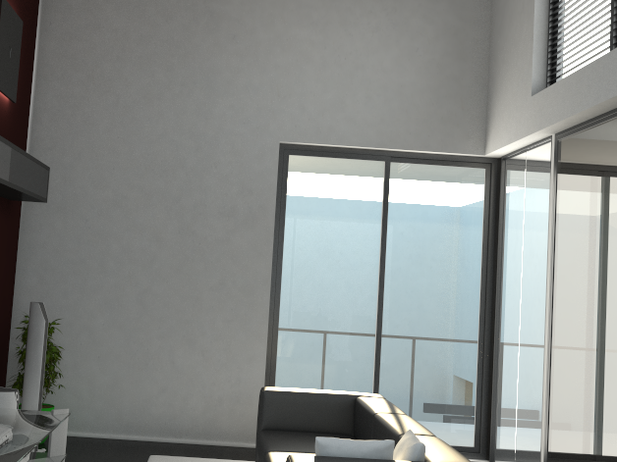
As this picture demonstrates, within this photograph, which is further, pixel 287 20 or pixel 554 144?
pixel 287 20

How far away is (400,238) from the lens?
7988mm

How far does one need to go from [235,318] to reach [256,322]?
193 millimetres

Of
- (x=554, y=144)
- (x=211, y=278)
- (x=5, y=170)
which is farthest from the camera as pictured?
(x=211, y=278)

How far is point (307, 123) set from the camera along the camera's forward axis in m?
7.83

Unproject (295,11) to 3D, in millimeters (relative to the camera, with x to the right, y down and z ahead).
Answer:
(-120, -2000, 7874)

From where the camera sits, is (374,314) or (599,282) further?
(374,314)

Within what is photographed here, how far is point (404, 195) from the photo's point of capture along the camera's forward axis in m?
8.02

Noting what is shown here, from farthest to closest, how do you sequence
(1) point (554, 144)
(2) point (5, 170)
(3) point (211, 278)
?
(3) point (211, 278) → (1) point (554, 144) → (2) point (5, 170)

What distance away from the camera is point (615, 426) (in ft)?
18.1

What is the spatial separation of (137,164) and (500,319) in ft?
11.4

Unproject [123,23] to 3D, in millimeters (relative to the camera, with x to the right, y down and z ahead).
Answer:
(-1670, -1882, 7709)

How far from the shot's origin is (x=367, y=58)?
26.0 feet

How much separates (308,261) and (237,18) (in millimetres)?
2296

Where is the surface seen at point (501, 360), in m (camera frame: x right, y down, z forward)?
(1.65, 1.11, 7.71)

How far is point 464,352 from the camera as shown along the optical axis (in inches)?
315

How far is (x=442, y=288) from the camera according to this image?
8.01 m

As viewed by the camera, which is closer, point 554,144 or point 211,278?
point 554,144

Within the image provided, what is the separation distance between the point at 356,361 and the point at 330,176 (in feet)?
5.50

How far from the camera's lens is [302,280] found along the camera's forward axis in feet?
25.8

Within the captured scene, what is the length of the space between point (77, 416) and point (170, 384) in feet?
2.80

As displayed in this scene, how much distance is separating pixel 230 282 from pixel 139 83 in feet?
6.43

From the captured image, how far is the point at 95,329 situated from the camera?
7.55 metres
